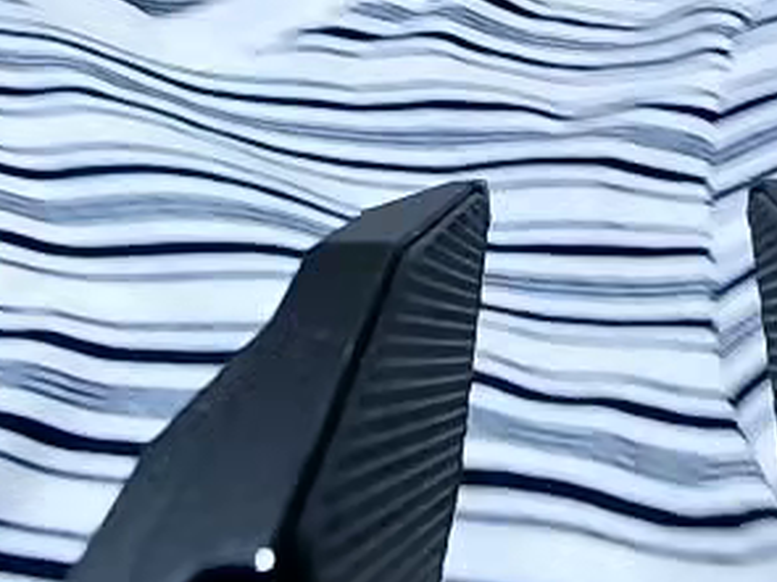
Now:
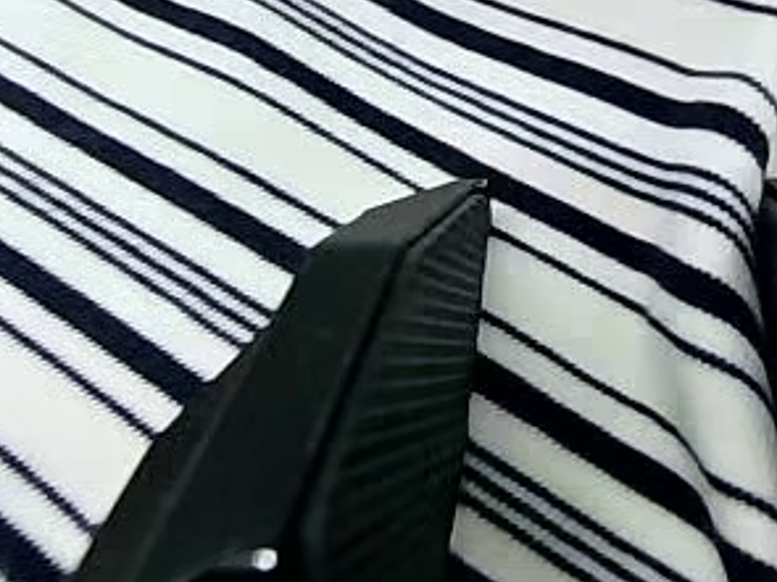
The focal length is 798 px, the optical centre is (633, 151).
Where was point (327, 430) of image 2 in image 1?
on the gripper
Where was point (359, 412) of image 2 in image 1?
on the gripper
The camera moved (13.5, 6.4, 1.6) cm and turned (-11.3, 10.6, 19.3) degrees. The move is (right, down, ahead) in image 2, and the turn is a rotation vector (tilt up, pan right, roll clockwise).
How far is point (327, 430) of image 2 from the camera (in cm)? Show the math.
Match in image 1: it moves with the camera, so can't triangulate
Depth by eye ≈ 5.8 cm
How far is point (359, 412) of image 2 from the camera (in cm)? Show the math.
Match in image 1: it moves with the camera, so can't triangulate
Depth by eye ≈ 6.1 cm
